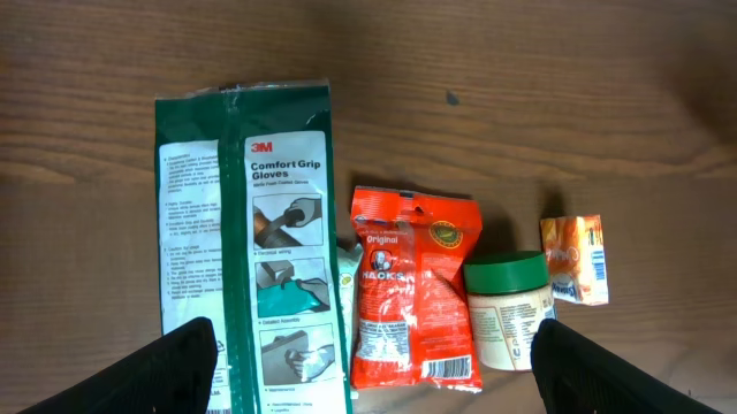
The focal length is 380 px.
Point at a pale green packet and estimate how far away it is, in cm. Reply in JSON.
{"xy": [349, 258], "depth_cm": 29.2}
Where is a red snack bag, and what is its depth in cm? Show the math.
Pixel: (418, 229)
Edge pixels: (416, 193), (416, 382)
Size in the image = 382 - 193 = 189 px
Actual size ≈ 15.1 cm
Depth = focal length · actual size / size in the image = 380 · 15.1 / 189 = 30.4 cm
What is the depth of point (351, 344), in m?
0.286
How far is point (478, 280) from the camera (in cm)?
29.3
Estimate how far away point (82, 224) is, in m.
0.277
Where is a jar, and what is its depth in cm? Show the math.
Pixel: (508, 281)
Edge pixels: (472, 318), (552, 306)
Size in the image = √((552 - 472)² + (318 - 306)²) = 81 px
Actual size ≈ 6.1 cm
Depth = focal length · actual size / size in the image = 380 · 6.1 / 81 = 28.6 cm
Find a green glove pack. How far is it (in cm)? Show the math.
Pixel: (244, 137)
Edge pixels: (160, 260), (334, 246)
Size in the image = √((334 - 160)² + (260 - 246)²) = 175 px
Actual size ≈ 13.0 cm
Depth = focal length · actual size / size in the image = 380 · 13.0 / 175 = 28.2 cm
